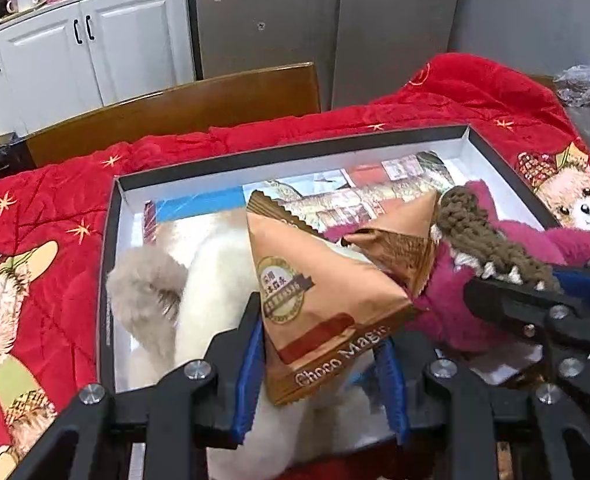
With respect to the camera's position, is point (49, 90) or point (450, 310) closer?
point (450, 310)

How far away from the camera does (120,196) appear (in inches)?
9.61

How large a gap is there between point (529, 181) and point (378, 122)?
170 mm

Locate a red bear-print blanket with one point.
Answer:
(10, 238)

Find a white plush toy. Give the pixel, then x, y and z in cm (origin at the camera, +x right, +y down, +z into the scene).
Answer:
[220,302], at (-2.6, 2.2, 12.1)

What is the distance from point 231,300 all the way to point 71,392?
0.149 m

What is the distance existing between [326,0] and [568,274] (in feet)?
3.550

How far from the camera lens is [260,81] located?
0.412 m

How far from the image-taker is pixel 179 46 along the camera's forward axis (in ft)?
4.136

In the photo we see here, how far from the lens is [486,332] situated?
0.502 feet

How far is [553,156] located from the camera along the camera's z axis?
323mm

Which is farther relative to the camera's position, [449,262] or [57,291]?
[57,291]

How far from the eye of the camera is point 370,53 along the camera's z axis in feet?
3.505

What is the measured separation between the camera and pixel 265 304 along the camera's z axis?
99 mm

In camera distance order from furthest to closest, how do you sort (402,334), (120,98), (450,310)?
(120,98) → (450,310) → (402,334)

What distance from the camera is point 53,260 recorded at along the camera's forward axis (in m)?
0.238

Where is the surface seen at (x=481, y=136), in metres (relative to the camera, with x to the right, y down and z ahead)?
(0.166, -0.090, 0.279)

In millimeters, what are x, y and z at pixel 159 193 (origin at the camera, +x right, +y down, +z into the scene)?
(-104, -34, 260)

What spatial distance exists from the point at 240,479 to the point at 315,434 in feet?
0.140
